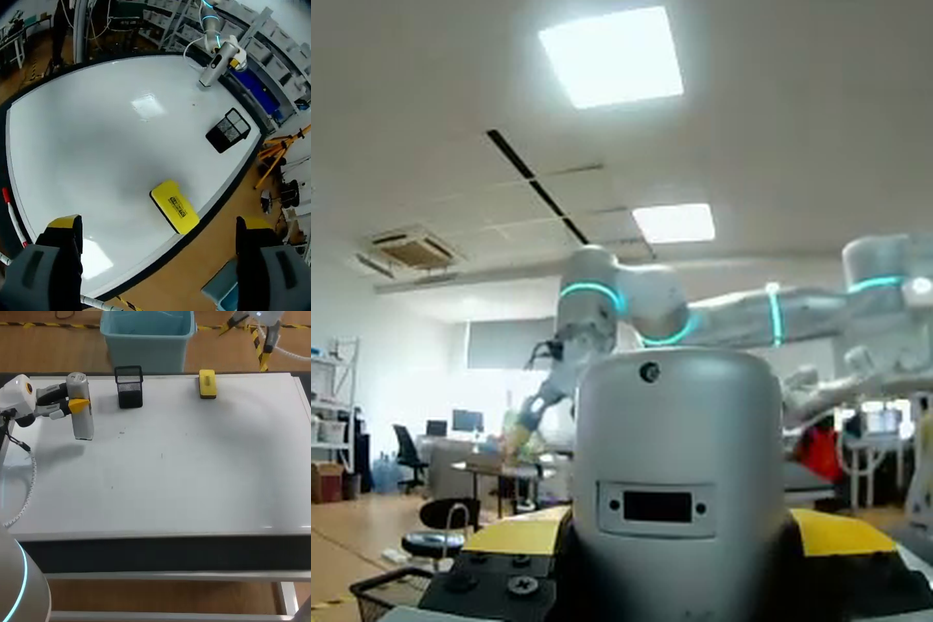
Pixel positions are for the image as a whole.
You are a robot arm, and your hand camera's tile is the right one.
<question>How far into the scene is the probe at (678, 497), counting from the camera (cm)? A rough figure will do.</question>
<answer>8 centimeters</answer>
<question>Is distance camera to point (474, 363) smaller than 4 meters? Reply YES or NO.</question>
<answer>NO</answer>
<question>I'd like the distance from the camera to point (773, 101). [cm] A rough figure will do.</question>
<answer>210 centimeters</answer>
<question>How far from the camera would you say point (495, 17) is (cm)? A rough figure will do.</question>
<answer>162 centimeters</answer>
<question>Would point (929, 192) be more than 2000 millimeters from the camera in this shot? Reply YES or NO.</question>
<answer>YES</answer>
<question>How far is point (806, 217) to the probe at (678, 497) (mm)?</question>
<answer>3619 millimeters</answer>
